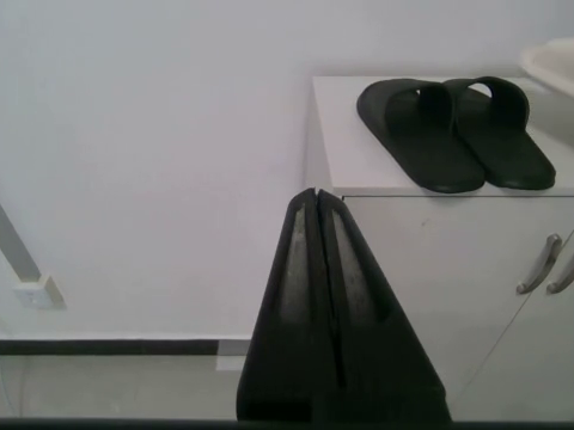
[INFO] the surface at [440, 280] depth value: 45 cm
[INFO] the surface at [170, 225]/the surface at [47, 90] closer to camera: the surface at [47, 90]
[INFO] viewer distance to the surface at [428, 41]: 57 cm
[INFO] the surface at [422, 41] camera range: 57 cm
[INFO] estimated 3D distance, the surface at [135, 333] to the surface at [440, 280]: 79 cm
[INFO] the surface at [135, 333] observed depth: 97 cm
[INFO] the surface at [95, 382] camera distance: 96 cm
